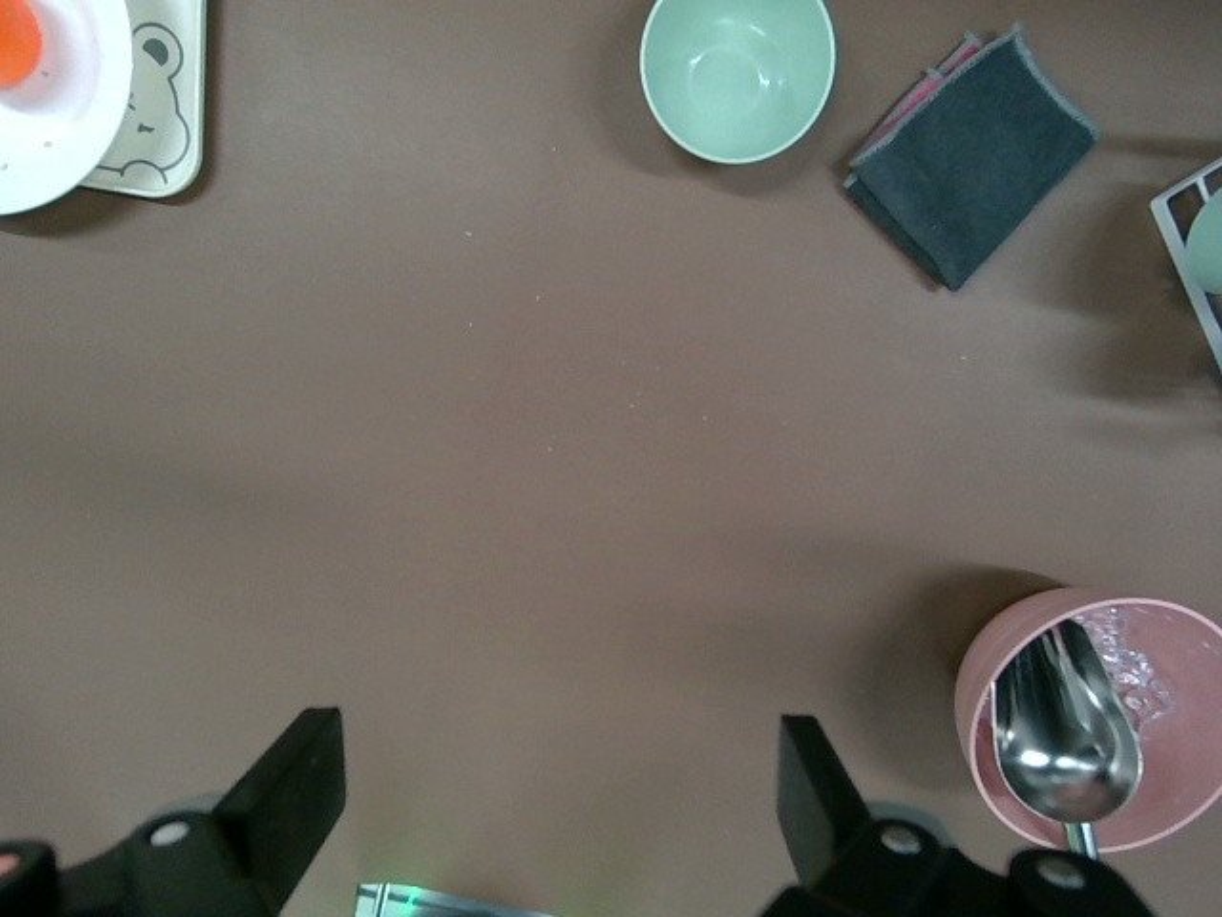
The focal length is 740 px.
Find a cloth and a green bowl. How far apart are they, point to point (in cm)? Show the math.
Cloth: at (970, 153), depth ≈ 51.1 cm
Green bowl: at (739, 77), depth ≈ 50.3 cm
Offset across the image ≈ 17.0 cm
Depth offset = 51.1 - 50.3 = 0.8 cm
Straight-line distance = √(offset across the image² + depth offset²) = √(17.0² + 0.8²) = 17.0 cm
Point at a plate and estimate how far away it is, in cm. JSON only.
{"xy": [58, 127], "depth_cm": 49.9}
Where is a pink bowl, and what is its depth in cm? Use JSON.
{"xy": [1188, 723], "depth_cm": 56.5}
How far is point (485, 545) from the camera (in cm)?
57.7
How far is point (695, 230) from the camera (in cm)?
53.0
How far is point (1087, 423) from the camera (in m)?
0.563
